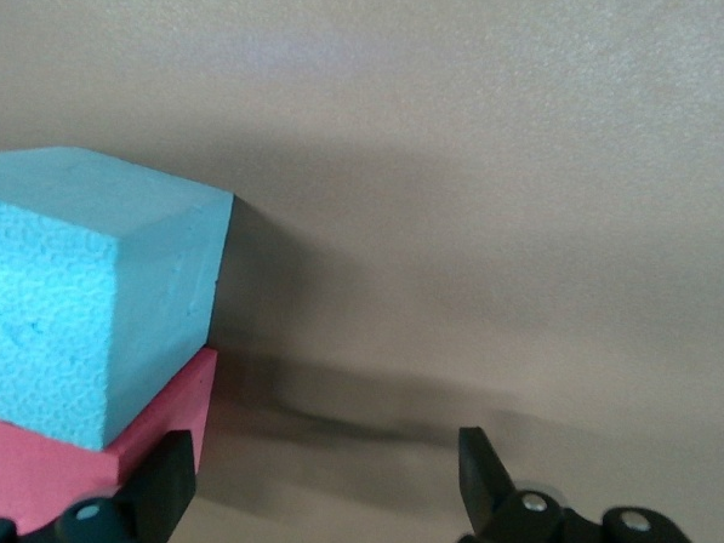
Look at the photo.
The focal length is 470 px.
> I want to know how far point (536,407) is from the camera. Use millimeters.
162 mm
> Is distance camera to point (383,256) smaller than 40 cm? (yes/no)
yes
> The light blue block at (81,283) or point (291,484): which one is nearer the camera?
the light blue block at (81,283)
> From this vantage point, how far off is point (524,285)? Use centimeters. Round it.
15 cm
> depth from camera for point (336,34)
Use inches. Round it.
5 in
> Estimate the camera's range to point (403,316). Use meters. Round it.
0.16 m
